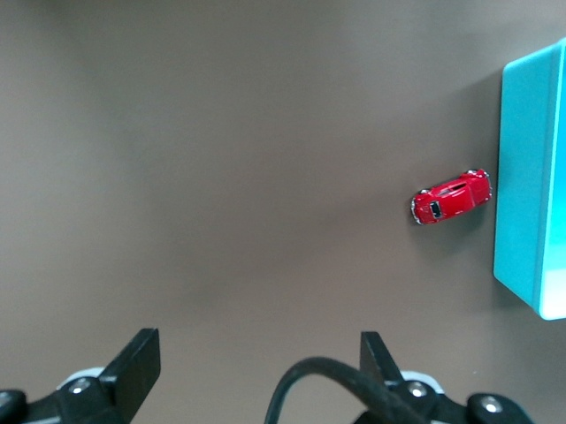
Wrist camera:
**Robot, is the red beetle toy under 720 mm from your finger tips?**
Yes

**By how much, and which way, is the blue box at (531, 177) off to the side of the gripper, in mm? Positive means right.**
+269

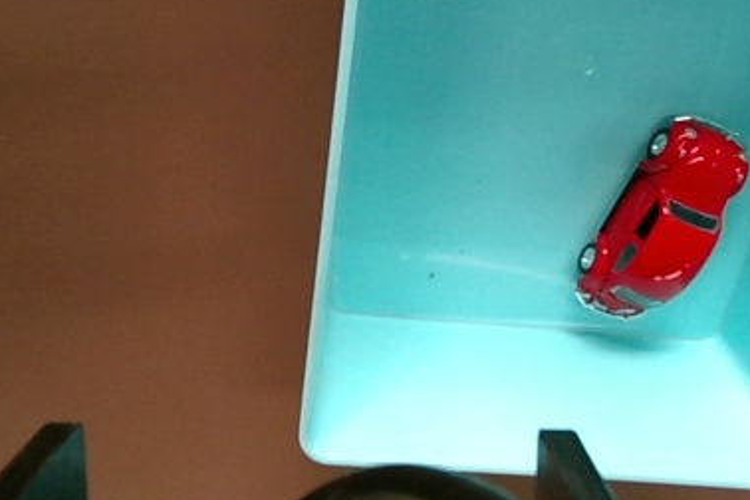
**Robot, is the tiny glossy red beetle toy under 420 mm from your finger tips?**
Yes

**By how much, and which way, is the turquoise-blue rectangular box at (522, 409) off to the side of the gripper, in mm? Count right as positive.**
+86

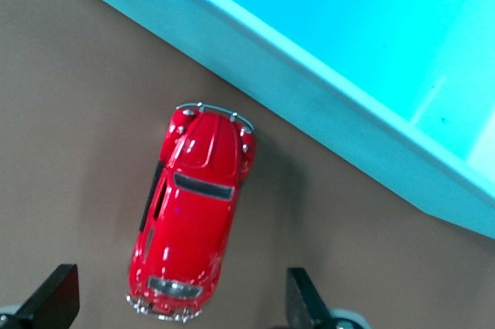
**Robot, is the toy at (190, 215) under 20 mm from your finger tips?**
No

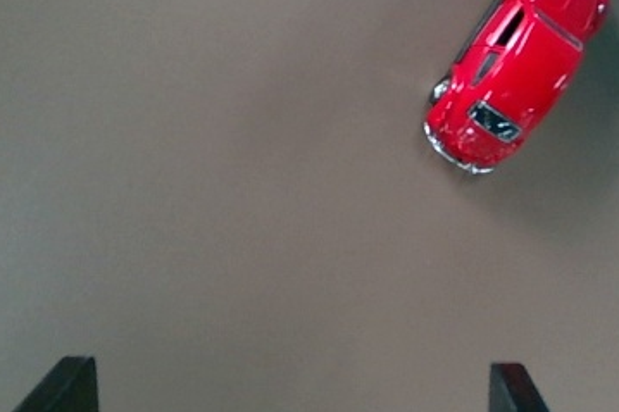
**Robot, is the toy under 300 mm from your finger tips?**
Yes

